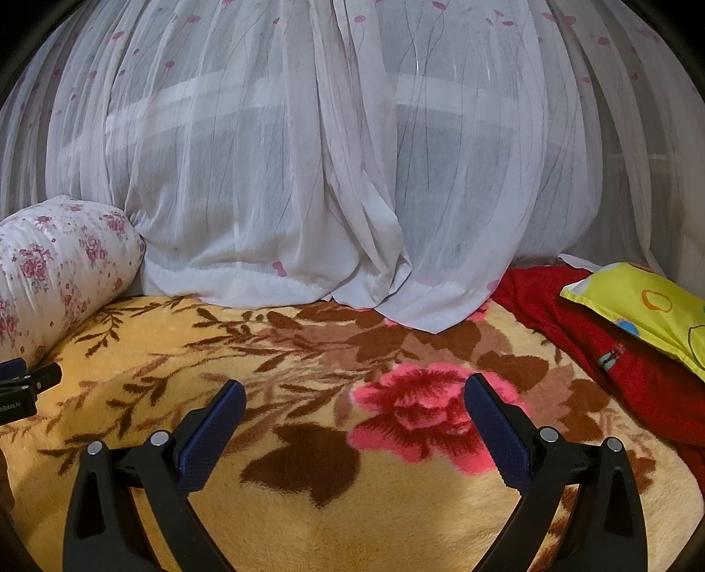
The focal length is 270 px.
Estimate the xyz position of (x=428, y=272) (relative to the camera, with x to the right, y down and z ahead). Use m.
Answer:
(0.132, -0.060, 0.475)

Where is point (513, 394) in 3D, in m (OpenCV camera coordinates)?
(0.192, 0.107, 0.275)

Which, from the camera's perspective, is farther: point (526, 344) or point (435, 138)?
point (435, 138)

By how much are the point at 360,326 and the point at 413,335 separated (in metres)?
0.09

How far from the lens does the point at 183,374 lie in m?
0.29

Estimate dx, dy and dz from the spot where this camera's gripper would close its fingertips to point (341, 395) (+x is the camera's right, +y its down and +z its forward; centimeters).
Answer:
(-1.6, 6.3, 15.7)

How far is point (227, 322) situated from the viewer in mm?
430

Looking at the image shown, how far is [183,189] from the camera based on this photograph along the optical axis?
0.44m

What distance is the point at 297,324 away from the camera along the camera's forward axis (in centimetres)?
44.1

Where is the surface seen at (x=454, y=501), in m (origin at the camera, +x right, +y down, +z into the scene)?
(0.079, 0.155, 0.162)

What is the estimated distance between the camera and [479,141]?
1.298ft

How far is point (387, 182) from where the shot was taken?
42.3 cm

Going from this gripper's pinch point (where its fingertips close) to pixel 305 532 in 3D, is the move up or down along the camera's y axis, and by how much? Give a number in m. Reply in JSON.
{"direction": "down", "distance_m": 0.127}

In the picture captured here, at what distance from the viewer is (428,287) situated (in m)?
0.46

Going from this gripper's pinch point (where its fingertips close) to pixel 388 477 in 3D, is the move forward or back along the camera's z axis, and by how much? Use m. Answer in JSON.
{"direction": "forward", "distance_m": 0.063}

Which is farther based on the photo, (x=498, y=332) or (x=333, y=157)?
(x=498, y=332)

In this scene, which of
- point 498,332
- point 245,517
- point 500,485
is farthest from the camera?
point 498,332

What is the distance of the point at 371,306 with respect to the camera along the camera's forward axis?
1.566ft

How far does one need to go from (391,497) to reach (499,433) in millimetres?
146

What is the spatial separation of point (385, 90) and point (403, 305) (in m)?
0.38

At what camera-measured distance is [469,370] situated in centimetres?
32.2

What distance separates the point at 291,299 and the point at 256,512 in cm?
38.6

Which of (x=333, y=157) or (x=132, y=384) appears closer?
(x=132, y=384)

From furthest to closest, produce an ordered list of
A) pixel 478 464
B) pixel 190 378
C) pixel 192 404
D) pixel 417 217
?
pixel 417 217 > pixel 190 378 > pixel 192 404 > pixel 478 464

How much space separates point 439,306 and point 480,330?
0.08 meters

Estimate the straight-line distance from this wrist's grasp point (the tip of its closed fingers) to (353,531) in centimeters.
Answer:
12.6

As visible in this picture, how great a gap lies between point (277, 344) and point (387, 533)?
0.980 ft
